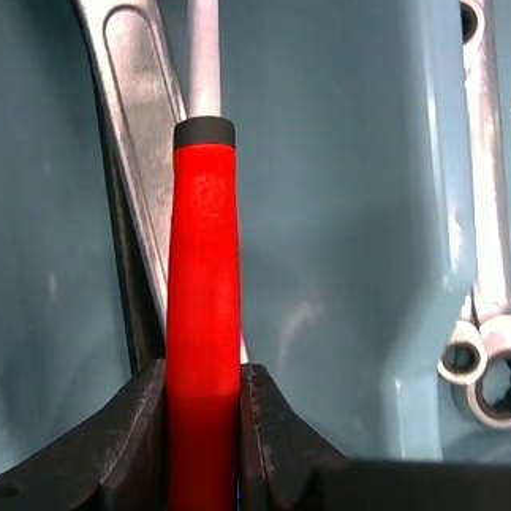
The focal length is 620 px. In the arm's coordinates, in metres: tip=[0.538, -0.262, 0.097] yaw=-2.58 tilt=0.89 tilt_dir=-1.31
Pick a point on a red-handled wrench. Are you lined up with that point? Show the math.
Red-handled wrench: at (201, 393)
Going straight down, the gripper lands at: (202, 375)
Offset right in the picture: about -0.007 m
Offset up in the picture: about 0.000 m
Picture right, in the arm's axes = (cos(yaw), sin(yaw)) = (cos(-2.58), sin(-2.58)) = (-0.846, -0.533)
Picture up, in the arm's axes = (-sin(yaw), cos(yaw)) = (0.533, -0.846)
Move = offset right * picture right + offset up * picture up = -0.007 * (-0.846, -0.533) + 0.000 * (0.533, -0.846) = (0.006, 0.004) m
Target = tip + move = (0.538, -0.262) + (0.006, 0.004) = (0.544, -0.258) m
Distance to move = sqrt(0.006^2 + 0.004^2) = 0.007 m
Lined up (within 0.02 m)? 0.007 < 0.02, so yes
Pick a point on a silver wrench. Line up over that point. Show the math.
Silver wrench: at (121, 59)
Going straight down, the gripper lands at: (202, 375)
Offset right in the picture: about -0.015 m
Offset up in the picture: about 0.081 m
Picture right, in the arm's axes = (cos(yaw), sin(yaw)) = (cos(-2.58), sin(-2.58)) = (-0.846, -0.533)
Picture up, in the arm's axes = (-sin(yaw), cos(yaw)) = (0.533, -0.846)
Move = offset right * picture right + offset up * picture up = -0.015 * (-0.846, -0.533) + 0.081 * (0.533, -0.846) = (0.056, -0.061) m
Target = tip + move = (0.538, -0.262) + (0.056, -0.061) = (0.594, -0.323) m
Distance to move = sqrt(0.056^2 + (-0.061)^2) = 0.083 m
Already lined up (within 0.02 m)? 0.083 >= 0.02, so no
